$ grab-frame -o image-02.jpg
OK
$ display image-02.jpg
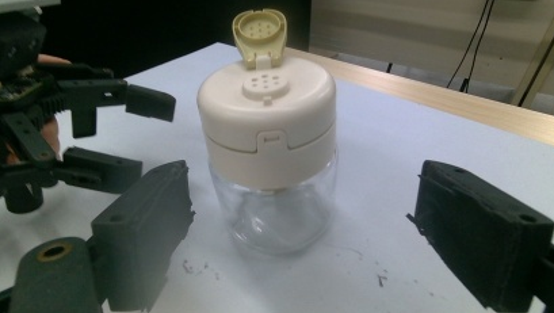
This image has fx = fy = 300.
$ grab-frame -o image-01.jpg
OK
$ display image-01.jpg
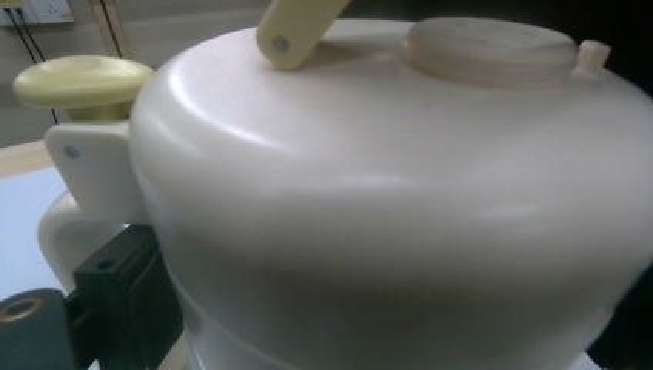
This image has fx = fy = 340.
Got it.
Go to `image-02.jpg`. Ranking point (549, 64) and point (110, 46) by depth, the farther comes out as point (549, 64).
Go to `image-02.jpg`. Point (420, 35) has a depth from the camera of 130.2 centimetres.
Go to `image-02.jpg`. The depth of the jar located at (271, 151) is 14.6 centimetres.
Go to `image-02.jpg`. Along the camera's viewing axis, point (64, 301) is 4.8 centimetres out.
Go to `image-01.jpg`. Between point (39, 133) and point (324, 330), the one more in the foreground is point (324, 330).
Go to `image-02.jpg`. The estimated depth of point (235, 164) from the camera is 15.6 centimetres.
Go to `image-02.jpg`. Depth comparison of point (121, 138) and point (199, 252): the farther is point (121, 138).
